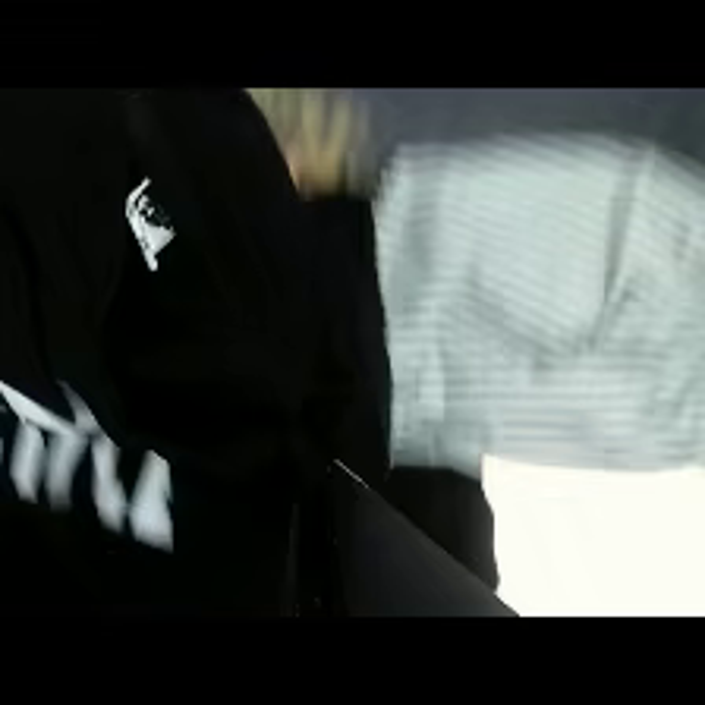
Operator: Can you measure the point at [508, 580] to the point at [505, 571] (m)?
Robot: The distance separating the point at [508, 580] and the point at [505, 571] is roughly 0.006 m.
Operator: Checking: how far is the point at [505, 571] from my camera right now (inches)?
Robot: The point at [505, 571] has a depth from the camera of 18.6 in.
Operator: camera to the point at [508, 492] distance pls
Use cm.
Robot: The distance between the lens and the point at [508, 492] is 47.9 cm.
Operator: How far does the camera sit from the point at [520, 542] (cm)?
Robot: The z-distance from the camera to the point at [520, 542] is 47.7 cm.
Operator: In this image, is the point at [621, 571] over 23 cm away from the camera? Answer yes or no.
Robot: Yes
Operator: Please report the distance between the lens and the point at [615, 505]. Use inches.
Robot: From the viewpoint of this photo, the point at [615, 505] is 18.6 in away.
